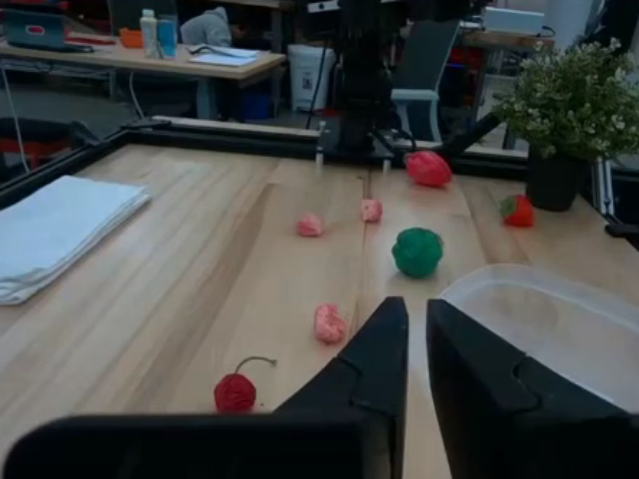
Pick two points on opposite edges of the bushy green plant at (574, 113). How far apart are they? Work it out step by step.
Physical span ≈ 13.4 cm
Edge pixels: (568, 50), (579, 155)
Span in the image = sqrt((579 - 568)^2 + (155 - 50)^2) = 106 px
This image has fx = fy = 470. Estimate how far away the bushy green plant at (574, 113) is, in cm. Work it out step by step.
Distance from the camera = focal length * physical span / span in the image = 470 * 13.4 / 106 = 59.4 cm
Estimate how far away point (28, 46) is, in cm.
205.0
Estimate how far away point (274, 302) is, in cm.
40.8
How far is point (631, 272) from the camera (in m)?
0.530
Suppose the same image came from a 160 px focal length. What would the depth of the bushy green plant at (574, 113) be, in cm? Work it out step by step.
Distance from the camera = focal length * physical span / span in the image = 160 * 13.4 / 106 = 20.2 cm
